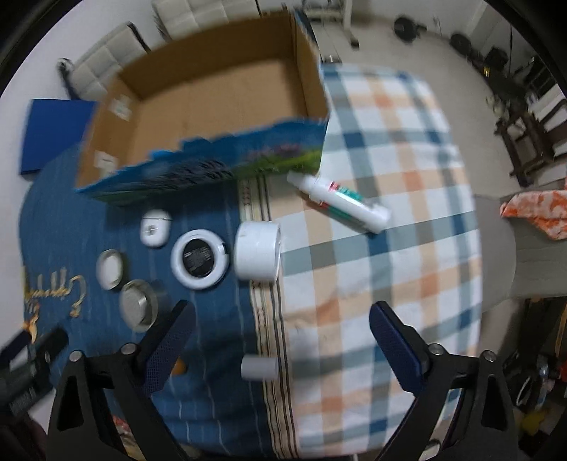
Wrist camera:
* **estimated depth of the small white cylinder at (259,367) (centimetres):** 22.5
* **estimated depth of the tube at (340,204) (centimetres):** 23.8
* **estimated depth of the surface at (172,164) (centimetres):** 19.3
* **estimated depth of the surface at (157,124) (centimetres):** 29.6
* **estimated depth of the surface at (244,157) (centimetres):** 21.0
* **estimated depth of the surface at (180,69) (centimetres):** 26.8
